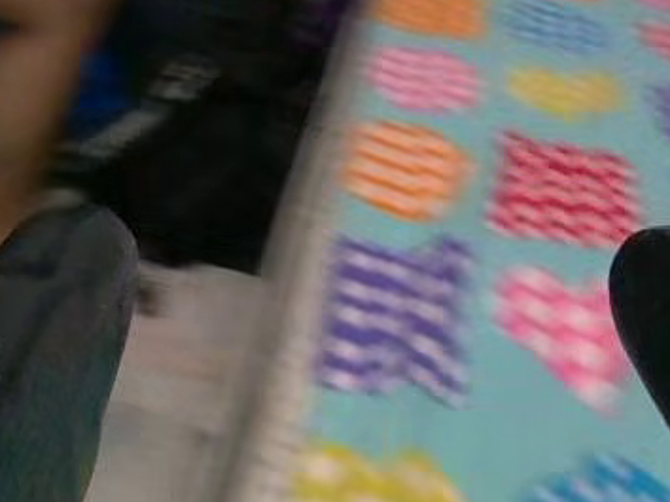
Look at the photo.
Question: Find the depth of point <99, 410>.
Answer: 8.9 cm

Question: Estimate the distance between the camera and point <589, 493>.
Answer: 45.9 cm

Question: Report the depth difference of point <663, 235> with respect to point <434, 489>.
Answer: -35.4 cm

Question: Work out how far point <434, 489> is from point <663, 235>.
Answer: 38.0 cm

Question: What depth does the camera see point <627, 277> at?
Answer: 10.2 cm

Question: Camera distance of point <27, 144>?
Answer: 87.0 cm

